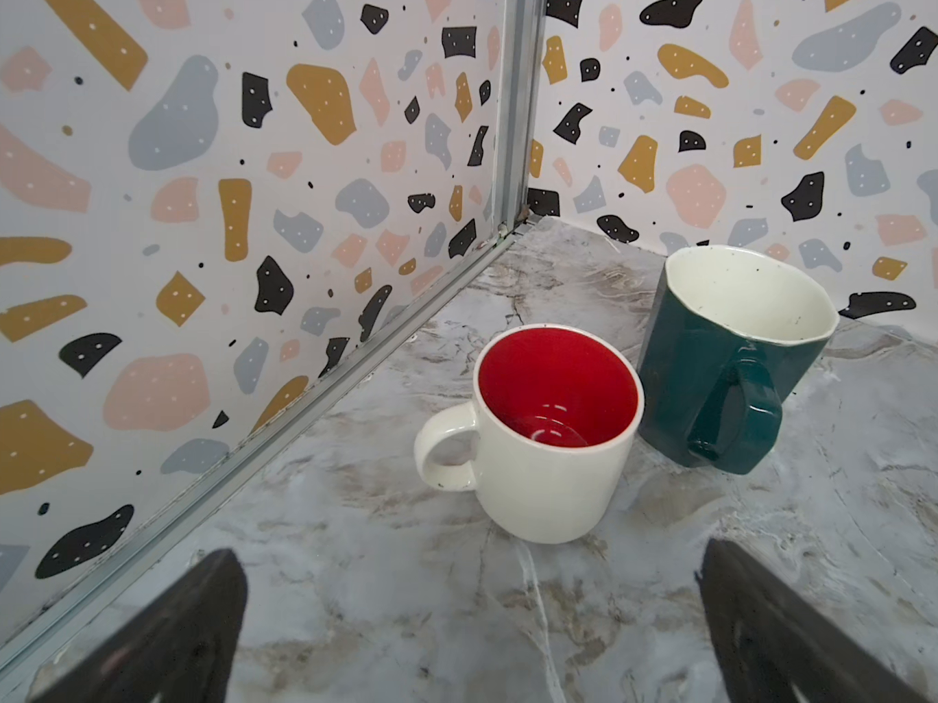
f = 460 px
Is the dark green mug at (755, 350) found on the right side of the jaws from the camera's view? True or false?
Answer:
true
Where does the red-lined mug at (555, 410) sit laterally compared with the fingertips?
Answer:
right by 4.9 cm
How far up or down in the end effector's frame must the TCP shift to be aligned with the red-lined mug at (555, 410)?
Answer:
down by 9.3 cm
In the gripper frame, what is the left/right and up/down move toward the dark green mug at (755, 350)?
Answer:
right by 13.0 cm, down by 2.5 cm
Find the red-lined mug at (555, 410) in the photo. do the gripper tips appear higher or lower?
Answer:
lower
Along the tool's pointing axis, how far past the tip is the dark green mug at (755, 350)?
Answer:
12.0 cm
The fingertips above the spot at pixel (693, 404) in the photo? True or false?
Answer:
false
